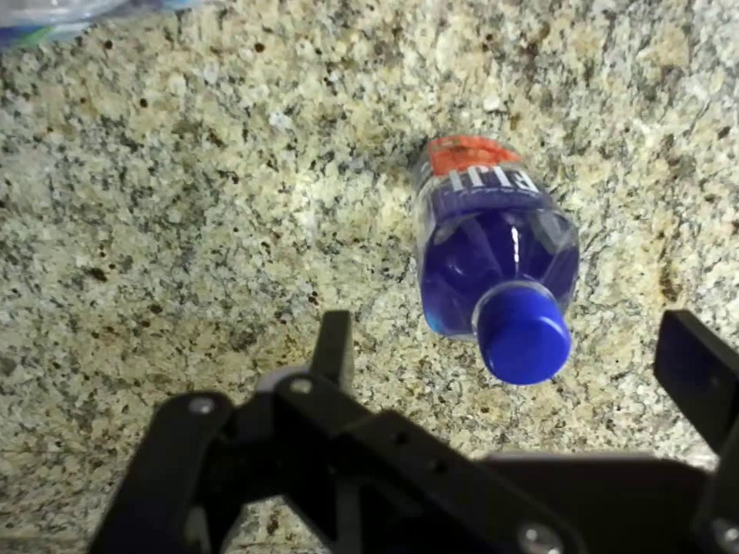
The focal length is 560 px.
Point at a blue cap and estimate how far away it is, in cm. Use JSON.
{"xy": [526, 338], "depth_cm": 18.6}
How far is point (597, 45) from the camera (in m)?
0.31
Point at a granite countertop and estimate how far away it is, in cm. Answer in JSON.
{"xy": [175, 230], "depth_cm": 35.7}
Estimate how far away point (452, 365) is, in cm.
40.9
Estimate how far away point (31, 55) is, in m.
0.31
